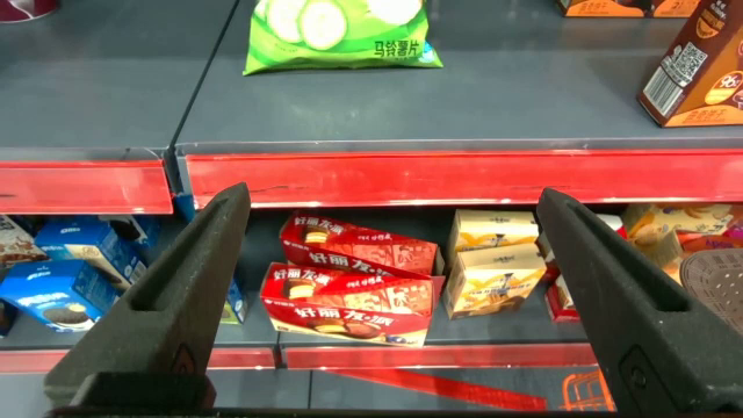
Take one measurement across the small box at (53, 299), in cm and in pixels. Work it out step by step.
Actual size ~ 10.7 cm
Edge pixels: (40, 321), (77, 260)
Size in pixels = sqrt((77 - 40)**2 + (321 - 260)**2) = 71 px
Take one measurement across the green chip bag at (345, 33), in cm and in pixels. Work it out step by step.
Actual size ~ 14.8 cm
Edge pixels: (249, 37), (426, 30)
Size in pixels = sqrt((426 - 249)**2 + (37 - 30)**2) = 177 px
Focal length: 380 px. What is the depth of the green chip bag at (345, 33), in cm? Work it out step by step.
Distance = focal length * actual size / size in pixels = 380 * 14.8 / 177 = 31.8 cm
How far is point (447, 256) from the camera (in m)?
0.619
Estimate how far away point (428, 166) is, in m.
0.289
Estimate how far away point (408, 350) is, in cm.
58.6
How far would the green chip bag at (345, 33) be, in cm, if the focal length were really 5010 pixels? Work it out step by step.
Distance = focal length * actual size / size in pixels = 5010 * 14.8 / 177 = 418.9 cm
